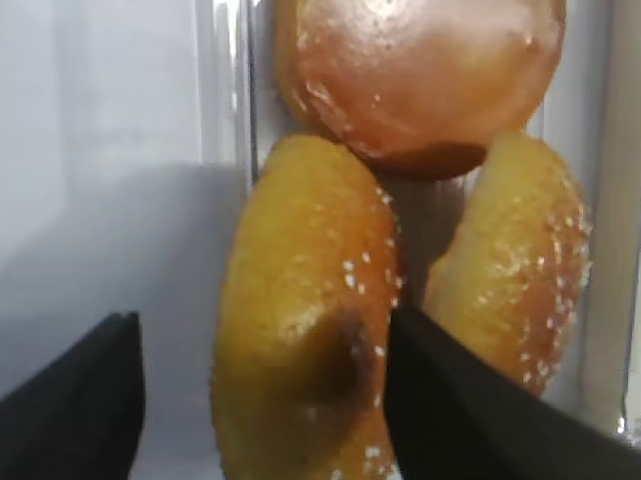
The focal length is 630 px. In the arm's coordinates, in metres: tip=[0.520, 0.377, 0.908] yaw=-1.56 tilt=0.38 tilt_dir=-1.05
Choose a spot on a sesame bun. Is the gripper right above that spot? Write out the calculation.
Sesame bun: pixel (303, 328)
Going straight down, the gripper lands at: (264, 379)
Offset right in the picture ≈ 0.007 m
Offset up in the picture ≈ 0.010 m
Picture right, in the arm's axes = (cos(yaw), sin(yaw)) = (cos(-1.56), sin(-1.56)) = (0.011, -1.000)
Picture up, in the arm's axes = (-sin(yaw), cos(yaw)) = (1.000, 0.011)
Move = offset right × picture right + offset up × picture up = 0.007 × (0.011, -1.000) + 0.010 × (1.000, 0.011) = (0.010, -0.007) m
Target = tip + move = (0.520, 0.377) + (0.010, -0.007) = (0.530, 0.370) m
Length of the move = √(0.010² + (-0.007)²) = 0.012 m
Lined up (within 0.02 m)? 0.012 < 0.02, so yes
